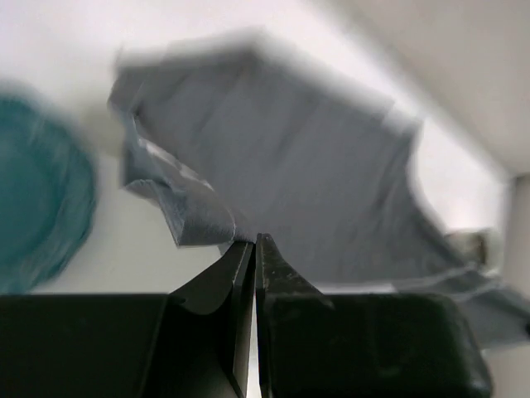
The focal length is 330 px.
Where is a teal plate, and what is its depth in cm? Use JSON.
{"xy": [46, 172], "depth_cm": 31.3}
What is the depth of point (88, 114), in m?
0.337
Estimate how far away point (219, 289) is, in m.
0.082
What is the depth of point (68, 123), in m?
0.328
